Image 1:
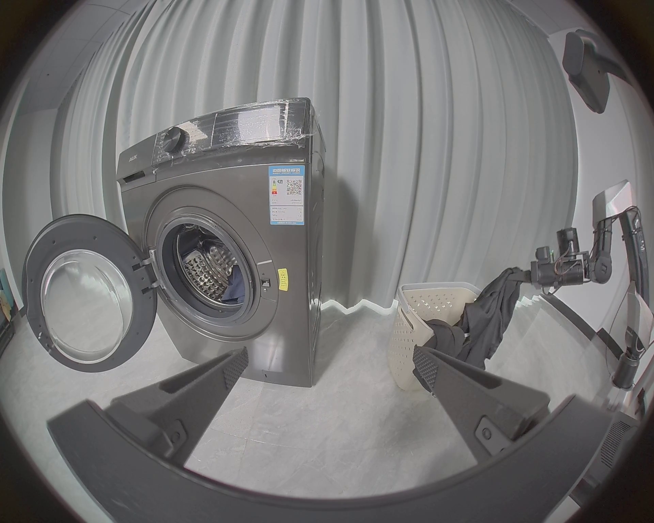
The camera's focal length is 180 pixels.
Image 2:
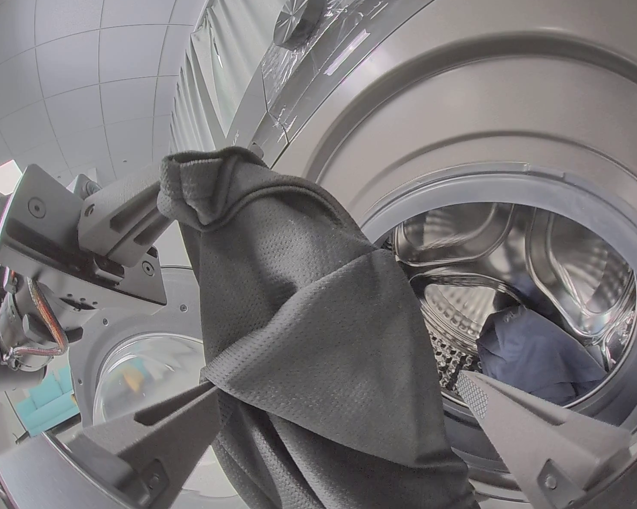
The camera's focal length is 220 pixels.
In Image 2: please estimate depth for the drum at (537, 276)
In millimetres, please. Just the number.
269
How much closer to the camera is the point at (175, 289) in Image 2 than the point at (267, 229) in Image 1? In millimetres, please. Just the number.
79
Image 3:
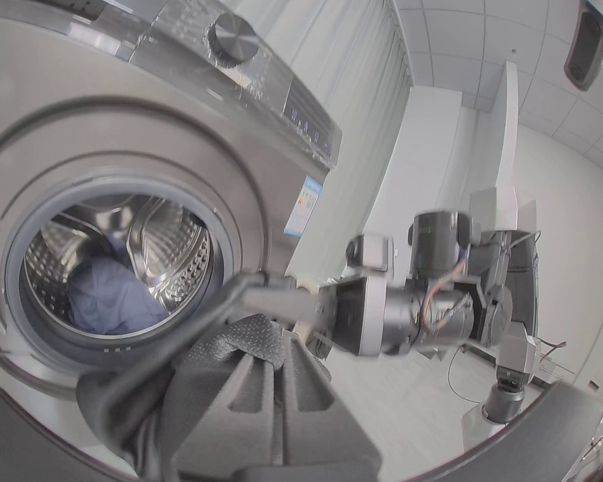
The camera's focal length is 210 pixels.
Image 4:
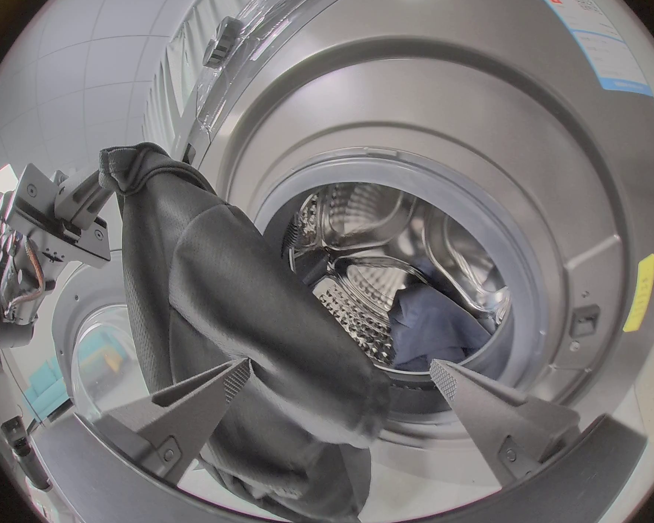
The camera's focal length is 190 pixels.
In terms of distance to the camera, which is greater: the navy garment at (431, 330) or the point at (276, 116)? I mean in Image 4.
navy garment at (431, 330)
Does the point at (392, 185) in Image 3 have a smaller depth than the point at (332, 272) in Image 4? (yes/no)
no
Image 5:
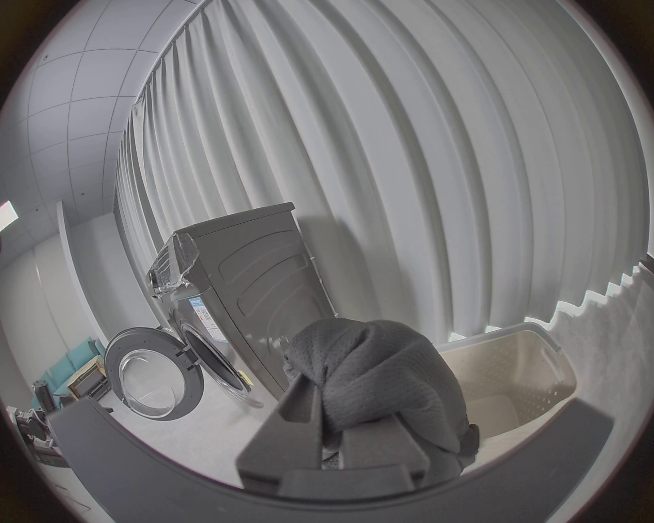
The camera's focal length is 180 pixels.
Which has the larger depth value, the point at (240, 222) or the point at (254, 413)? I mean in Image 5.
point at (254, 413)
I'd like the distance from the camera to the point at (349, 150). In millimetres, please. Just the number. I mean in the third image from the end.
1598
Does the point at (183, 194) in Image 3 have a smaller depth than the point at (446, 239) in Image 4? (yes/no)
yes
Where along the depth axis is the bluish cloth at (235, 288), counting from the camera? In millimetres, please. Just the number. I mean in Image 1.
566
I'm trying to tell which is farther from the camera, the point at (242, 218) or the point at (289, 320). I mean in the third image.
point at (242, 218)
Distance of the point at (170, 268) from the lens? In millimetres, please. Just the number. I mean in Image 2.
273
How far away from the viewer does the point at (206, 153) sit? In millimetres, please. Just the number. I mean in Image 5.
765
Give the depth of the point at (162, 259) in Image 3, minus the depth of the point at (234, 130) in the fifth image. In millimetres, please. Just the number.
-168
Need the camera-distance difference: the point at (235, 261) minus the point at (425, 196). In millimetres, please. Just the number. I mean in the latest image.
-170
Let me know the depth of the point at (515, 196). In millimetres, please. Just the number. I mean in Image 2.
89
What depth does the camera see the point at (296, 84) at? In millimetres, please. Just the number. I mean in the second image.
164
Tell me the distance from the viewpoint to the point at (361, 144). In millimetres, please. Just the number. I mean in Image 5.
598
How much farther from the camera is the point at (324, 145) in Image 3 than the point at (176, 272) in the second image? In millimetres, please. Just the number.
81
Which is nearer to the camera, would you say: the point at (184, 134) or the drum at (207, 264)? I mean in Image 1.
point at (184, 134)
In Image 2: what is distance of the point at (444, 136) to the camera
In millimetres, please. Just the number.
112
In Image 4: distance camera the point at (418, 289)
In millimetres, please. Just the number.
378
